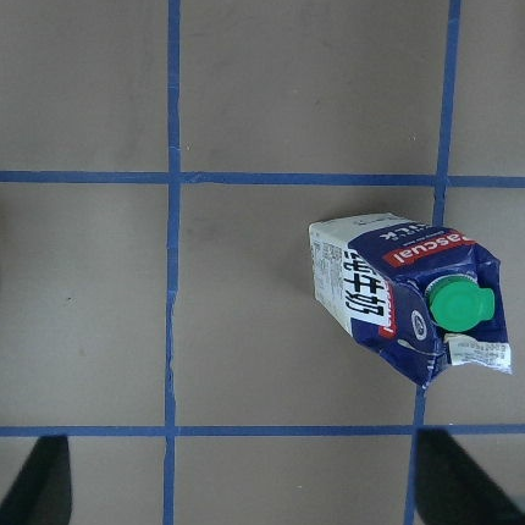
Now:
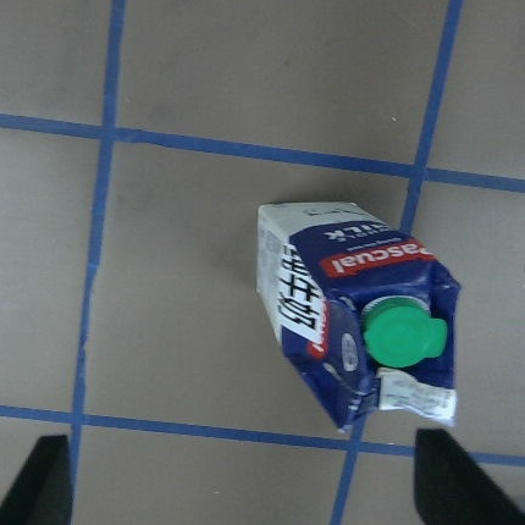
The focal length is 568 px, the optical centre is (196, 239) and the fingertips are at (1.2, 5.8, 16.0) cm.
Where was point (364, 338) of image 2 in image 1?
[430, 311]
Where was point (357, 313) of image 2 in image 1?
[421, 292]
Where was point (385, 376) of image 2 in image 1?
[450, 341]
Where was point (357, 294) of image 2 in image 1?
[419, 277]
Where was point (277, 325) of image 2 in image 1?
[346, 319]
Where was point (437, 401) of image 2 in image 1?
[496, 353]
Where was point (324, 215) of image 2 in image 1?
[372, 223]
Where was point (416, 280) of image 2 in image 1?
[464, 260]
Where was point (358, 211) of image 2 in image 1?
[398, 217]
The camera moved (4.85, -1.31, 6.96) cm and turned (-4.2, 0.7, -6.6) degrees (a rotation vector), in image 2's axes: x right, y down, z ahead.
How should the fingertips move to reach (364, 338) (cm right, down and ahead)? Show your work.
Match in image 1: (430, 311)
Lens distortion: small
Corrected for the turn = (430, 311) rotated by (4.2, -0.7, 6.6) degrees = (413, 294)
Shift in x = 413 - 364 = 49 px
Pixels from centre = 413 - 196 = 217 px
Depth = (focal length · move right - pixels from centre · move ahead) / shift = (568 · 4.85 - 217 · 6.96) / 49 = (2754.8 - 1510.32) / 49 = 1244.48 / 49 = 25.4 cm
Right of the camera = (x - centre x) · depth / focal length = (364 - 196) · 25.4 / 568 = 7.5 cm
Down from the camera = (y - centre y) · depth / focal length = (338 - 239) · 25.4 / 568 = 4.4 cm
From the fingertips = (right, down, depth) - fingertips = (7.5, 4.4, 25.4) - (1.2, 5.8, 16.0) = (6.3, -1.4, 9.4) cm
Is that point where the fingertips would close? no
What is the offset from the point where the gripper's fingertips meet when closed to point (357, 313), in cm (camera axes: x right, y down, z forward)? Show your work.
Match in image 1: (421, 292)
Lens distortion: small
Corrected for the turn = (421, 292) rotated by (4.2, -0.7, 6.6) degrees = (407, 275)
Shift in x = 407 - 357 = 50 px
Pixels from centre = 407 - 196 = 211 px
Depth = (focal length · move right - pixels from centre · move ahead) / shift = (568 · 4.85 - 211 · 6.96) / 50 = (2754.8 - 1468.56) / 50 = 1286.24 / 50 = 25.7 cm
Right of the camera = (x - centre x) · depth / focal length = (357 - 196) · 25.7 / 568 = 7.3 cm
Down from the camera = (y - centre y) · depth / focal length = (313 - 239) · 25.7 / 568 = 3.3 cm
From the fingertips = (right, down, depth) - fingertips = (7.3, 3.3, 25.7) - (1.2, 5.8, 16.0) = (6.1, -2.5, 9.7) cm
Is that point where the fingertips would close? no
